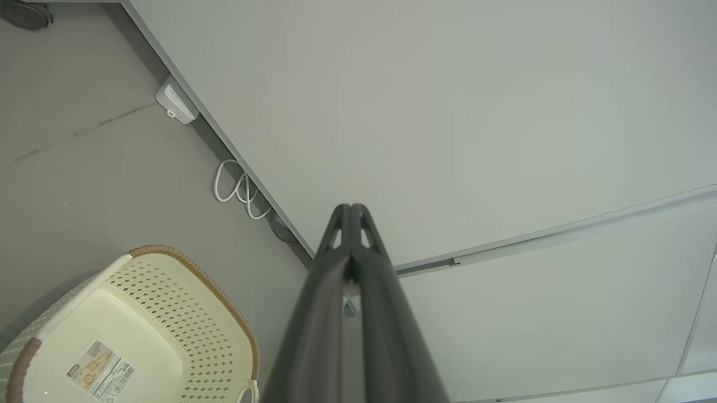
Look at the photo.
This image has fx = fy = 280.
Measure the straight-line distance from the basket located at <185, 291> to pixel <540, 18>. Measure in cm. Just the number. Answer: 78.2
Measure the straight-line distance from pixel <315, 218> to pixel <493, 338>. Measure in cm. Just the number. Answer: 90.0
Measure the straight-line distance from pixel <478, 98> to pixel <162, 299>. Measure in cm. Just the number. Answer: 70.5
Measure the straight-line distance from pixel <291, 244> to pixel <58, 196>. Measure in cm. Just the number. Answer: 61.4
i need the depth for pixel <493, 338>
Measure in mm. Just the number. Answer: 1095
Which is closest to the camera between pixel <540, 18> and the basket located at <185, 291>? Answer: basket located at <185, 291>
